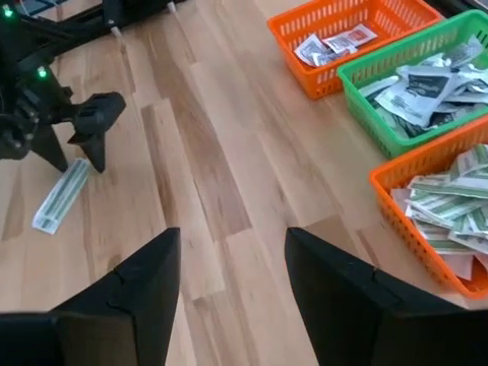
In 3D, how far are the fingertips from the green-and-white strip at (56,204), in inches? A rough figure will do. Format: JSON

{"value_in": 14}

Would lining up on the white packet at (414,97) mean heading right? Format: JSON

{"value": true}

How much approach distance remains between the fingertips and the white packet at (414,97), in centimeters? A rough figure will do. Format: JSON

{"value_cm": 22}

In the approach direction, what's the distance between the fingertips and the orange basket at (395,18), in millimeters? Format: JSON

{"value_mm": 336}

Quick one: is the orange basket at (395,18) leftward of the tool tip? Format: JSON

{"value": false}

